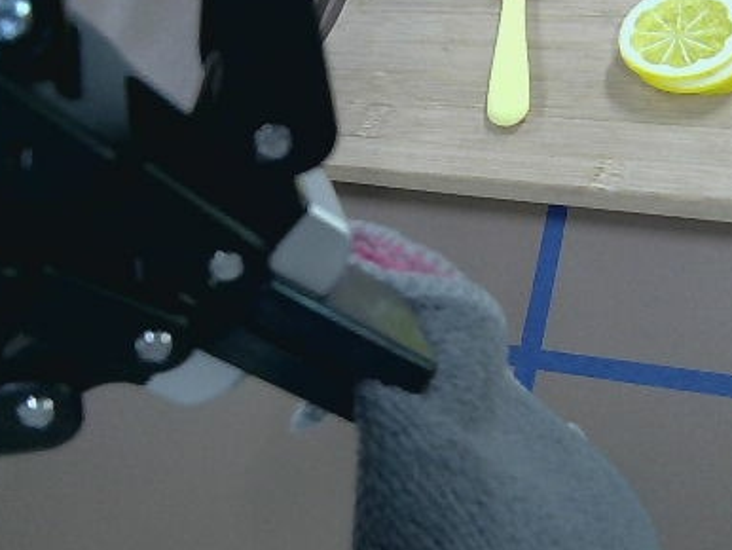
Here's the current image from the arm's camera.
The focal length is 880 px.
Question: Pixel x=162, y=340 nearer to the lens than pixel x=547, y=84? Answer yes or no.
Answer: Yes.

Question: Is pixel x=186, y=393 in excess of 2 in from the lens? Answer yes or no.
Answer: Yes.

Question: How far away does pixel x=277, y=539 sit from the point where this was shot in inches? No need to be exact. Tell me briefly.
Answer: 16 in, roughly.

Question: From this vantage point, how far off is pixel x=696, y=467 in inches? No need to be exact. Tell me briefly.
Answer: Somewhere near 14 in.

Question: How far from pixel x=696, y=467 is pixel x=385, y=463 in inches? No need to be exact. Tell me briefly.
Answer: Around 10 in.

